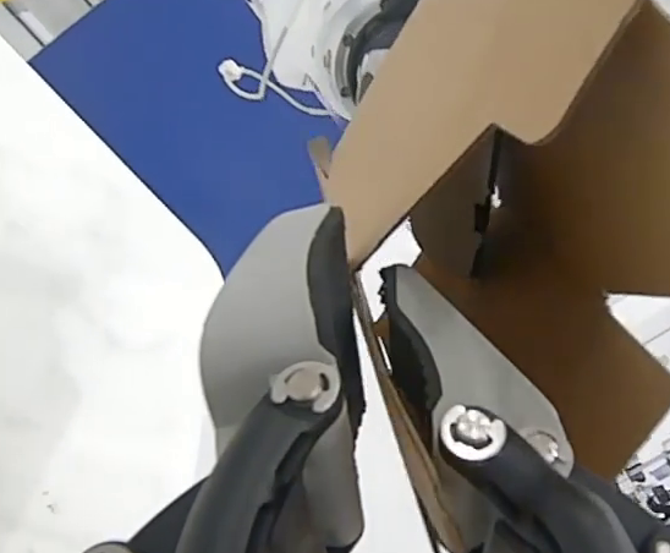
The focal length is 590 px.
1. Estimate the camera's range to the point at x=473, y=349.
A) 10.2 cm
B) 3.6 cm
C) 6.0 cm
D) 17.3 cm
A
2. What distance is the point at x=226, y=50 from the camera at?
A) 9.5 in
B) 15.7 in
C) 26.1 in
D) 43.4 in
D
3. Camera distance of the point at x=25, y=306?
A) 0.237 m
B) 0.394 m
B
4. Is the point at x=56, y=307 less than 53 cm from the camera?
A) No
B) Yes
B
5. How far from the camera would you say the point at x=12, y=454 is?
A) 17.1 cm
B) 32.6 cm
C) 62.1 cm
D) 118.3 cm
B
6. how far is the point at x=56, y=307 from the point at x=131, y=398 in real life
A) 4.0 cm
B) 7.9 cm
B
